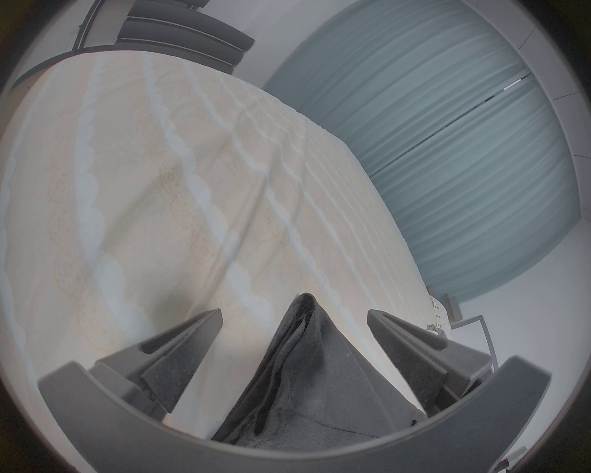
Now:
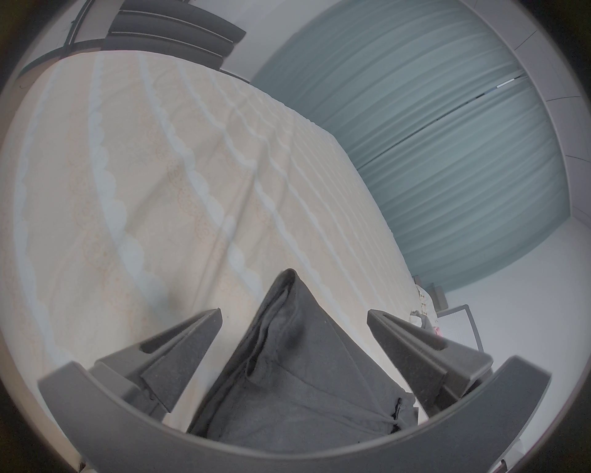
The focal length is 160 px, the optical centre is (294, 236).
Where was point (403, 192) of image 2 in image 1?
[416, 199]
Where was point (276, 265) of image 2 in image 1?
[291, 288]
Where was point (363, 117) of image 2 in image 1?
[374, 123]
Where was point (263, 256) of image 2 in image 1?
[275, 279]
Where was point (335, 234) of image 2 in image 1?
[353, 247]
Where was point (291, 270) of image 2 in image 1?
[308, 294]
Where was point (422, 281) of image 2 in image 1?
[436, 292]
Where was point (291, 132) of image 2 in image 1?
[304, 137]
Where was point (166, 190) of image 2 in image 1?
[158, 197]
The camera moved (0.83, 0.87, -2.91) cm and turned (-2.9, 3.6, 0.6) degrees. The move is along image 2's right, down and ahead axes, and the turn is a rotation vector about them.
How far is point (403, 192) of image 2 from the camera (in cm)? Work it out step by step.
Match in image 1: (416, 199)
Lens distortion: too large to triangulate
Depth by eye ≈ 127.6 cm
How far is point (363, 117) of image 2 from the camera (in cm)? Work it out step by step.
Match in image 1: (374, 123)
Lens distortion: too large to triangulate
Depth by eye ≈ 119.4 cm
